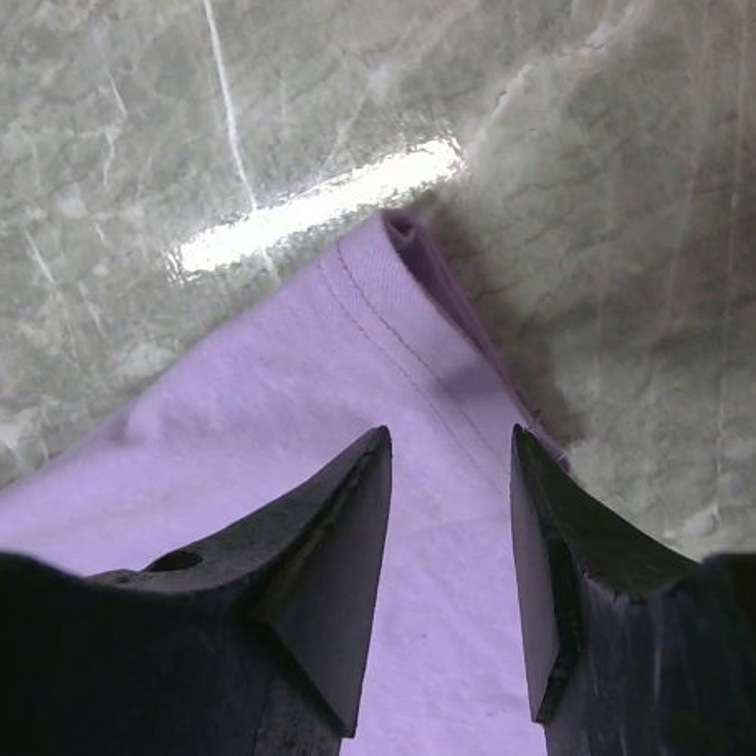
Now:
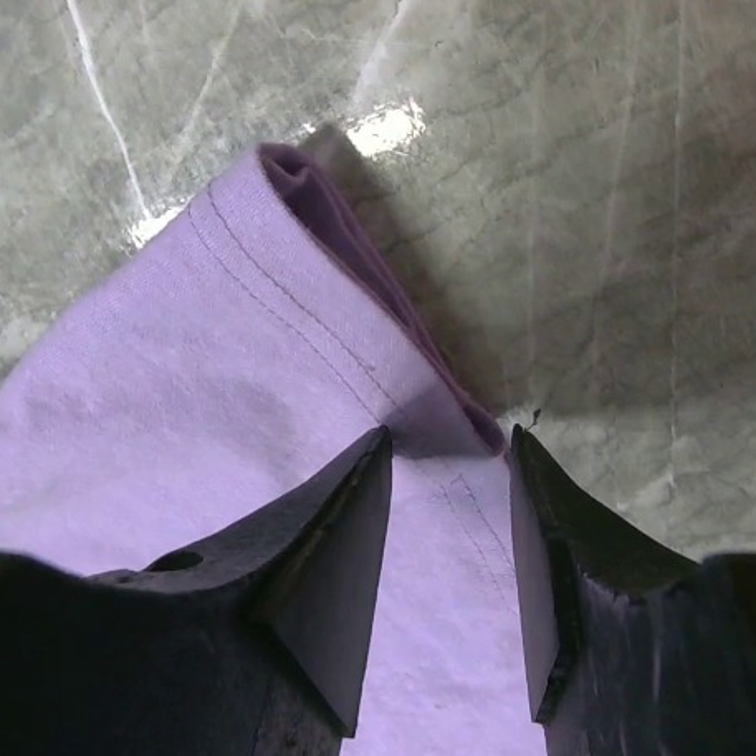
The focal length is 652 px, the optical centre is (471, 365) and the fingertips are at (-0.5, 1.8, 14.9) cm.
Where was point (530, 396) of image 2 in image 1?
[592, 430]
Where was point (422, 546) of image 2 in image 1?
[486, 561]
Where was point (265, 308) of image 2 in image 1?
[375, 346]
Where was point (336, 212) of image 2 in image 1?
[435, 265]
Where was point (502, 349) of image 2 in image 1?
[569, 389]
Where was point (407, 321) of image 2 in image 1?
[490, 361]
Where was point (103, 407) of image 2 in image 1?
[225, 426]
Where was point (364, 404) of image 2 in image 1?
[452, 432]
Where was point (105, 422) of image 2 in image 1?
[225, 439]
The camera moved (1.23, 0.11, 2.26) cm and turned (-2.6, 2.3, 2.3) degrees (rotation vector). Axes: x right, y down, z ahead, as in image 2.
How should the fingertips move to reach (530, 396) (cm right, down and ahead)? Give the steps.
Match in image 1: (592, 430)
Lens distortion: small
Without the rotation = (592, 430) rotated by (2.6, -2.3, -2.3) degrees = (567, 396)
Shift in x = 567 − 530 = 37 px
Pixels from centre = 567 − 471 = 96 px
Depth = (focal length × move right − pixels from centre × move ahead) ÷ shift = (652 × 1.23 − 96 × 2.26) ÷ 37 = (801.96 − 216.96) ÷ 37 = 585 ÷ 37 = 15.8 cm
Right of the camera = (x − centre x) × depth ÷ focal length = (530 − 471) × 15.8 ÷ 652 = 1.4 cm
Down from the camera = (y − centre y) × depth ÷ focal length = (396 − 365) × 15.8 ÷ 652 = 0.8 cm
Offset = (right, down, depth) − fingertips = (1.4, 0.8, 15.8) − (-0.5, 1.8, 14.9) = (1.9, -1.0, 0.9) cm
Between the fingers? maybe
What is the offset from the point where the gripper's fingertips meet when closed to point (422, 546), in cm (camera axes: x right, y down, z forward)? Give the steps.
Match in image 1: (486, 561)
Lens distortion: small
Without the rotation = (486, 561) rotated by (2.6, -2.3, -2.3) degrees = (467, 529)
Shift in x = 467 − 422 = 45 px
Pixels from centre = 467 − 471 = -4 px
Depth = (focal length × move right − pixels from centre × move ahead) ÷ shift = (652 × 1.23 − (-4) × 2.26) ÷ 45 = (801.96 − (-9.04)) ÷ 45 = 811 ÷ 45 = 18.0 cm
Right of the camera = (x − centre x) × depth ÷ focal length = (422 − 471) × 18.0 ÷ 652 = -1.4 cm
Down from the camera = (y − centre y) × depth ÷ focal length = (546 − 365) × 18.0 ÷ 652 = 5.0 cm
Offset = (right, down, depth) − fingertips = (-1.4, 5.0, 18.0) − (-0.5, 1.8, 14.9) = (-0.9, 3.2, 3.1) cm
Between the fingers? no
